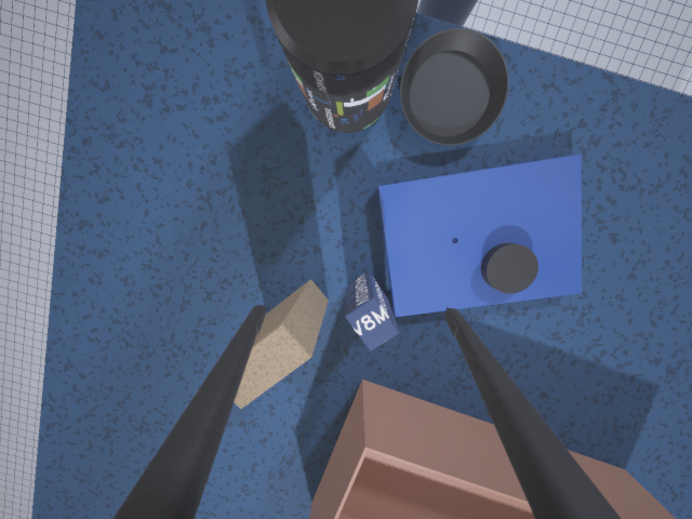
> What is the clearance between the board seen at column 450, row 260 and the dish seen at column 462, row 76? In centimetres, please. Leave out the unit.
2.3
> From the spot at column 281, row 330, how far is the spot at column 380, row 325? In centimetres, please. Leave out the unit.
6.7
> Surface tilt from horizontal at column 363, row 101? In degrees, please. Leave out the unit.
90
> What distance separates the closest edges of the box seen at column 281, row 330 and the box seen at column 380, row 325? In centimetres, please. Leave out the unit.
2.4
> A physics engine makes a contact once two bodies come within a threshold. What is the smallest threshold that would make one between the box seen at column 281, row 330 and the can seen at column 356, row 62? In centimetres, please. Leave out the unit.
13.5
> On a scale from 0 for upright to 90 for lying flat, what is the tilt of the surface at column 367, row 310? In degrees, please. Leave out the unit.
89
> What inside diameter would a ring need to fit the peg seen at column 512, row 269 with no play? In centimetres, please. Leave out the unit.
4.3
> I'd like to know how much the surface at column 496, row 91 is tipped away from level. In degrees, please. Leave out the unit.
50
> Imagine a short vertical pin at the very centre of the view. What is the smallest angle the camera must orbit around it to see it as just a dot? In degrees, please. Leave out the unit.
10
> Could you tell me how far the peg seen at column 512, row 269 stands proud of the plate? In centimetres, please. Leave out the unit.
1.1
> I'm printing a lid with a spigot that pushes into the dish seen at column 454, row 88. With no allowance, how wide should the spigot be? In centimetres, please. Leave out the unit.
8.4
